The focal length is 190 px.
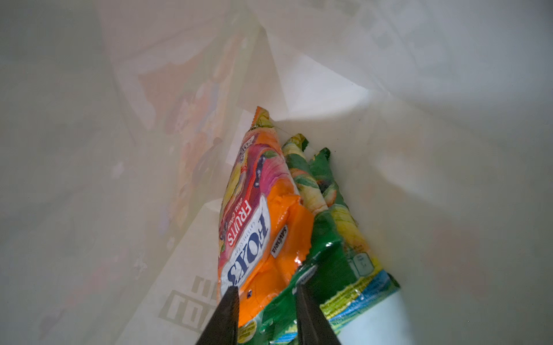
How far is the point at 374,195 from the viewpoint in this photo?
0.551ft

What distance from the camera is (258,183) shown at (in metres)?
0.147

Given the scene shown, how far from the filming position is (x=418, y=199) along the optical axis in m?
0.141

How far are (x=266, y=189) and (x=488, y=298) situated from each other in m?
0.142

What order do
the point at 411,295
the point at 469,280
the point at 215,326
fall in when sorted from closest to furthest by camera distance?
the point at 215,326, the point at 469,280, the point at 411,295

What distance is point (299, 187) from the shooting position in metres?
0.151

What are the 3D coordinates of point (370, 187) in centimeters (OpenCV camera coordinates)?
(9.1, 0.2, 17.1)

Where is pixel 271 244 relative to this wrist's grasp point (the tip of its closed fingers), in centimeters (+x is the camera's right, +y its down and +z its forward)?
(0.4, -1.6, 2.6)

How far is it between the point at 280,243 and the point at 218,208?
0.560 ft

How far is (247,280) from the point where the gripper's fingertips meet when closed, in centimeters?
3.8

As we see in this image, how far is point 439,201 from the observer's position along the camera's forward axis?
0.131 meters

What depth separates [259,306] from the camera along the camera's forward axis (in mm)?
119

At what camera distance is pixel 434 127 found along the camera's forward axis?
0.137m

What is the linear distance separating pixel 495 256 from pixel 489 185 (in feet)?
0.125

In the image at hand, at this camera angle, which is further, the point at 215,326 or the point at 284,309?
the point at 284,309

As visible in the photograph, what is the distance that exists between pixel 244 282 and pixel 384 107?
0.172 m

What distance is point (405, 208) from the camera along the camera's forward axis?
148mm

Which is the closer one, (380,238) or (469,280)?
(469,280)

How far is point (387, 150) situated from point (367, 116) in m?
0.036

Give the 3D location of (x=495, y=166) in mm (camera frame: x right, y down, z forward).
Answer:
(132, -11, 112)

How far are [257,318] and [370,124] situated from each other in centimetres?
17.4

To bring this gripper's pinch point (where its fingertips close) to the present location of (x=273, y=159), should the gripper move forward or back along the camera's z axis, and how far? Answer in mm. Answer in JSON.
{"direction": "forward", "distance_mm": 56}

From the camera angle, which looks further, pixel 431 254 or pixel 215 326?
pixel 431 254

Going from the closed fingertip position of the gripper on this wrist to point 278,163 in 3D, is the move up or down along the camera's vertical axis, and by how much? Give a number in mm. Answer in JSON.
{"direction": "up", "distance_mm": 65}

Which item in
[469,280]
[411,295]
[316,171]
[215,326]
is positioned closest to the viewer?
[215,326]

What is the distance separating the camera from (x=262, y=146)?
6.63 inches

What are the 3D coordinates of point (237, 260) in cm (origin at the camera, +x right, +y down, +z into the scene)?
(-2.2, 5.2, 14.3)
